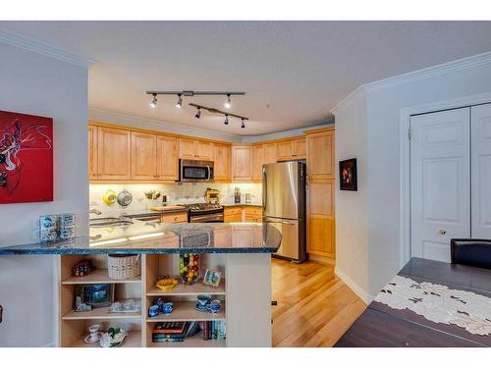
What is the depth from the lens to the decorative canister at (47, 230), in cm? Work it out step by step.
Opposite edges: (49, 214), (49, 242)
Physical size across the line of sight ≈ 20.4 cm
Size in the image = 242 − 214 = 28 px
Focal length ≈ 250 px
Depth = focal length × physical size / size in the image = 250 × 20.4 / 28 = 182.1 cm
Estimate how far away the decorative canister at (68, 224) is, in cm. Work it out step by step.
Opposite edges: (67, 213), (67, 239)
Physical size across the line of sight ≈ 20.2 cm
Size in the image = 239 − 213 = 26 px
Depth = focal length × physical size / size in the image = 250 × 20.2 / 26 = 194.2 cm
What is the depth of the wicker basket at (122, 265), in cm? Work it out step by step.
Opposite edges: (107, 266), (140, 266)
Physical size across the line of sight ≈ 23.0 cm
Size in the image = 140 − 107 = 33 px
Depth = focal length × physical size / size in the image = 250 × 23.0 / 33 = 174.2 cm
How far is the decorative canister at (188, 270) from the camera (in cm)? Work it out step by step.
Opposite edges: (189, 253), (189, 284)
Physical size across the line of sight ≈ 23.0 cm
Size in the image = 284 − 253 = 31 px
Depth = focal length × physical size / size in the image = 250 × 23.0 / 31 = 185.5 cm
